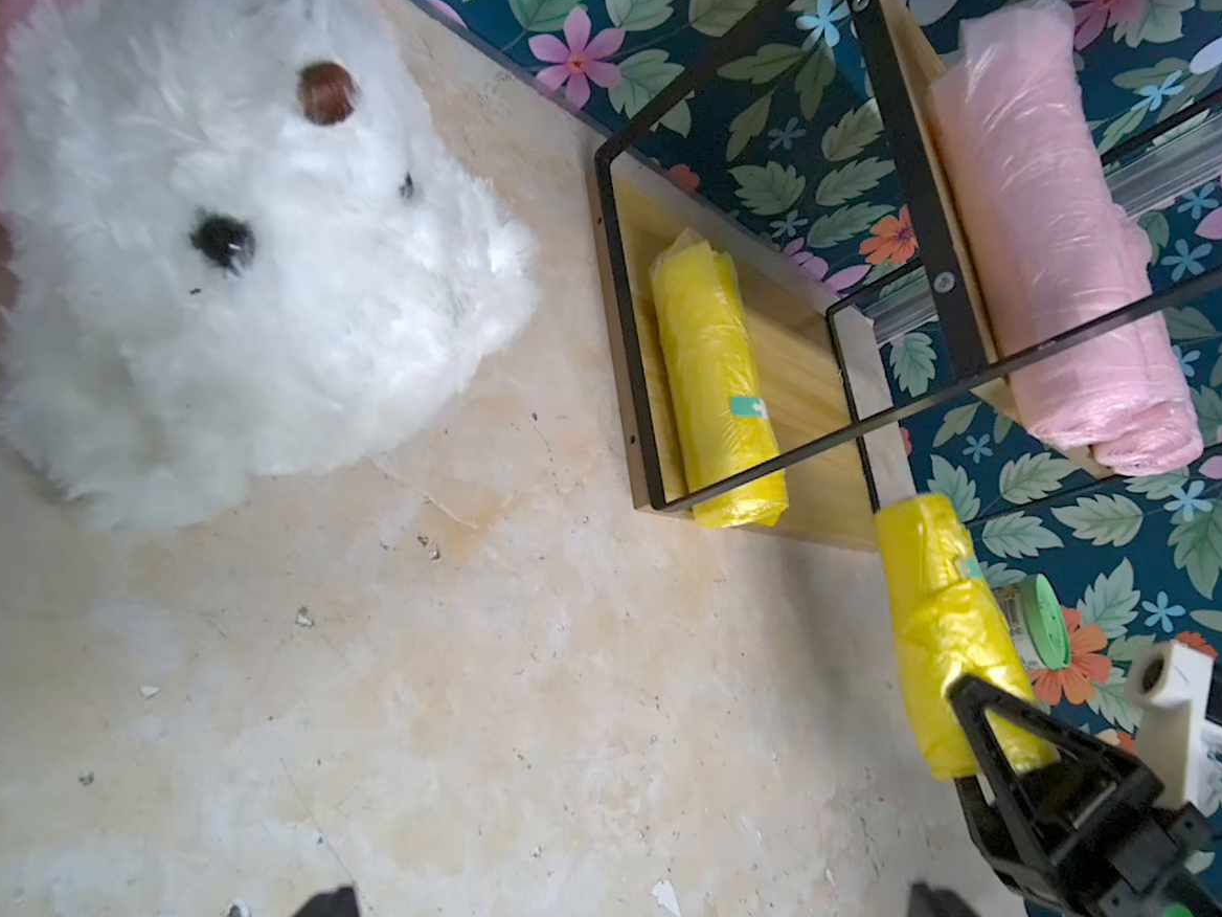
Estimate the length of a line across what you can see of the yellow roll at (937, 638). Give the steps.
Actual size ≈ 5.6 cm
Edges: (896, 653), (1002, 615)
Size in the image = √((1002 - 896)² + (653 - 615)²) = 113 px
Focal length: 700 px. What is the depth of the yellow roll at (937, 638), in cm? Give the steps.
Distance from the camera = focal length × actual size / size in the image = 700 × 5.6 / 113 = 34.7 cm
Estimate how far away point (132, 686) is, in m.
0.190
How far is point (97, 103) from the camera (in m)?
0.145
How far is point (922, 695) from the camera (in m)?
0.340
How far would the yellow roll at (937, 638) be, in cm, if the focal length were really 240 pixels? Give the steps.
Distance from the camera = focal length × actual size / size in the image = 240 × 5.6 / 113 = 11.9 cm
